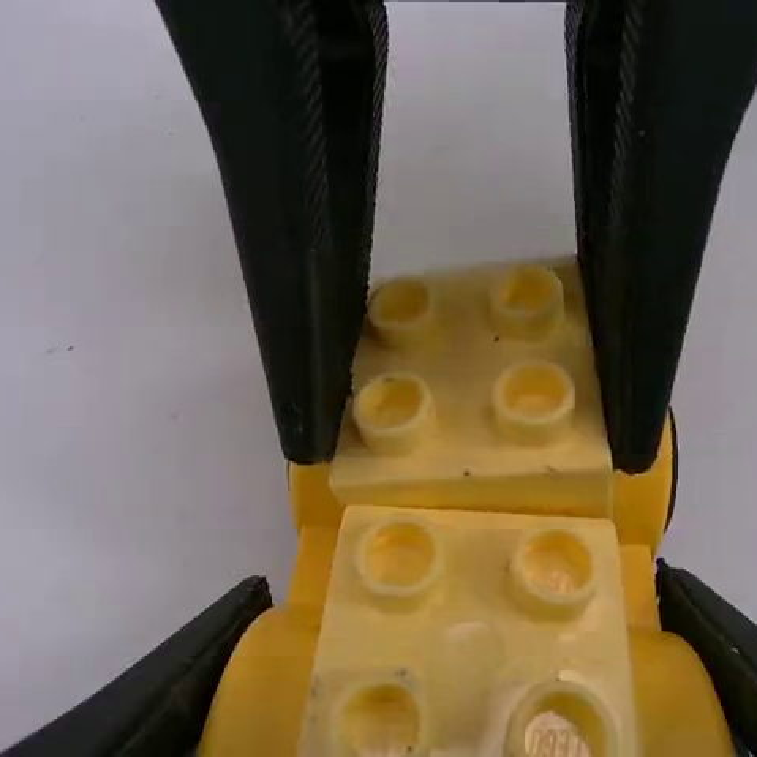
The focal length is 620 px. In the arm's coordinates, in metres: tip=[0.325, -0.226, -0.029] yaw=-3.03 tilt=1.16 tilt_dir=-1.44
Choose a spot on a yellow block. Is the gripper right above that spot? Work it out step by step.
Yellow block: at (474, 637)
Spot straight below the gripper: (465, 607)
Gap right in the image ≈ 0.002 m
Gap up in the image ≈ -0.015 m
Image right, in the arm's axes = (cos(yaw), sin(yaw)) = (cos(-3.03), sin(-3.03)) = (-0.994, -0.111)
Image up, in the arm's axes = (-sin(yaw), cos(yaw)) = (0.111, -0.994)
Move = gap right · image right + gap up · image up = 0.002 · (-0.994, -0.111) + (-0.015) · (0.111, -0.994) = (-0.004, 0.015) m
New position = tip + move = (0.325, -0.226) + (-0.004, 0.015) = (0.321, -0.211) m
Length of the move = √((-0.004)² + 0.015²) = 0.016 m
Lined up (within 0.02 m)? 0.016 < 0.02, so yes
